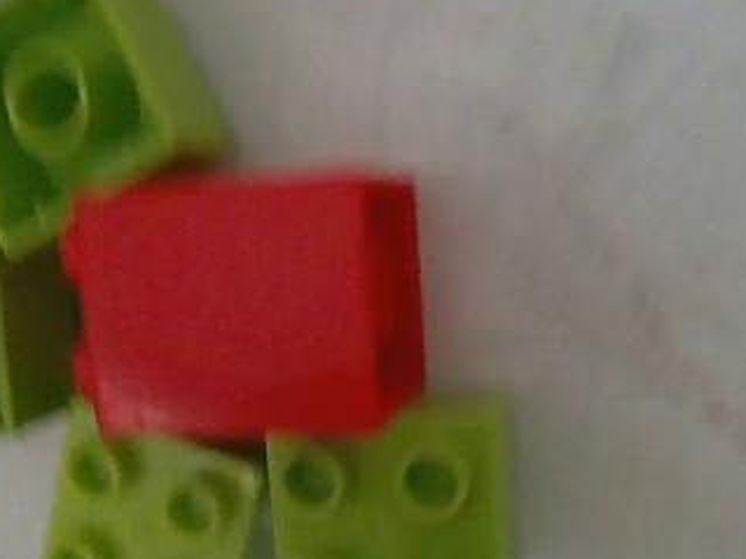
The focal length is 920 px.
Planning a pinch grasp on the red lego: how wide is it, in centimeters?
Close to 3.2 cm.

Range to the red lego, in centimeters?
It's about 11.1 cm away.

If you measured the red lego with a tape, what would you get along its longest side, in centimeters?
4.7 cm end to end.

